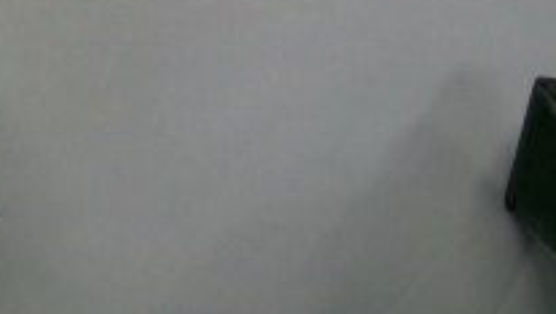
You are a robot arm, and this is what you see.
[request] Camera-to-spot at 22,63 range in inches? No need to be exact. Write numbers in words.
[reply] Four inches.
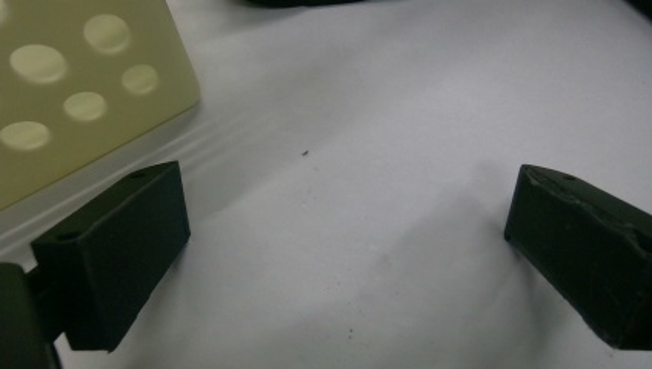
[request] Camera-to-spot at 486,349 range in inches? No need to be exact. Write numbers in words.
[reply] Three inches.
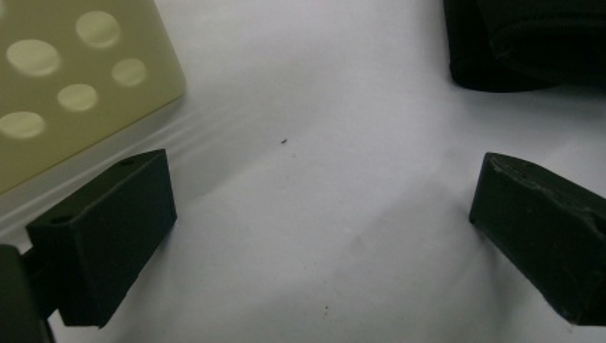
[request] Camera-to-spot at 72,153 range in inches? No need to be exact. Write numbers in words.
[reply] Four inches.
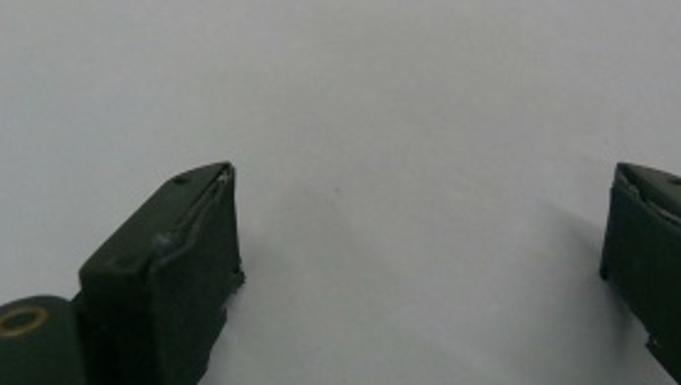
[request] Camera-to-spot at 230,346 range in inches? No need to be exact. Write numbers in words.
[reply] Four inches.
